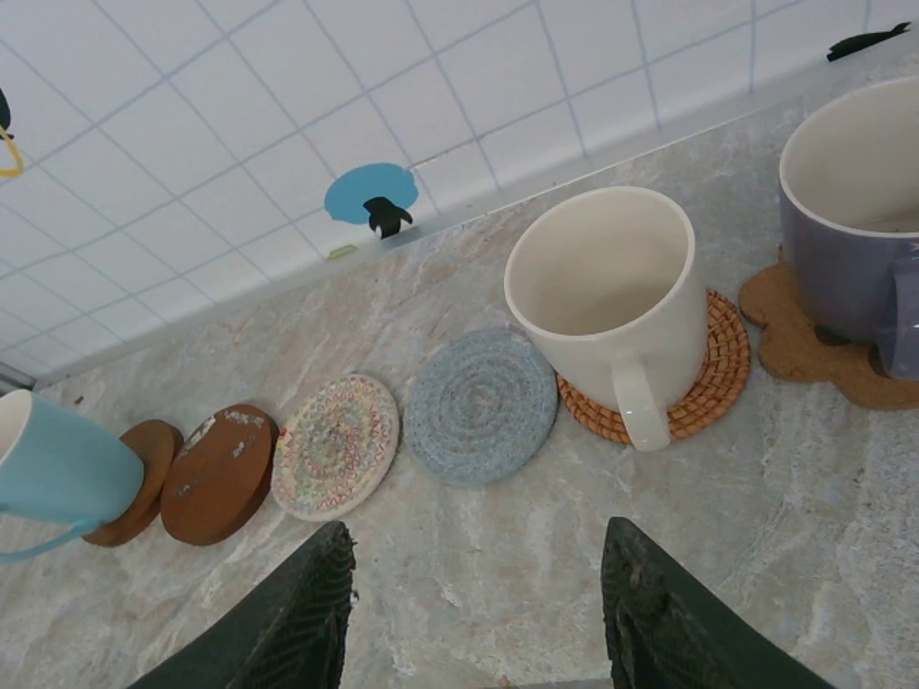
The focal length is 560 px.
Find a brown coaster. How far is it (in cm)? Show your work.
Location: (220, 471)
Edge pixels: (176, 539), (266, 413)
Size in pixels = √((266 − 176)² + (539 − 413)²) = 155 px
Real size ≈ 10.9 cm
Distance = focal length × real size / size in pixels = 560 × 10.9 / 155 = 39.4 cm
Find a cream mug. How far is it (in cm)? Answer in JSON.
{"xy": [618, 307], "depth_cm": 30.5}
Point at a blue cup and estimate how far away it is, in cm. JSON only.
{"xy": [58, 465], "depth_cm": 39.3}
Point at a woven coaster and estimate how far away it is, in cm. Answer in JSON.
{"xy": [721, 366], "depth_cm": 29.5}
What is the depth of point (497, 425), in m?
0.338
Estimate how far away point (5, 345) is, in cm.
67.2
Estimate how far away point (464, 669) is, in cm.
27.8
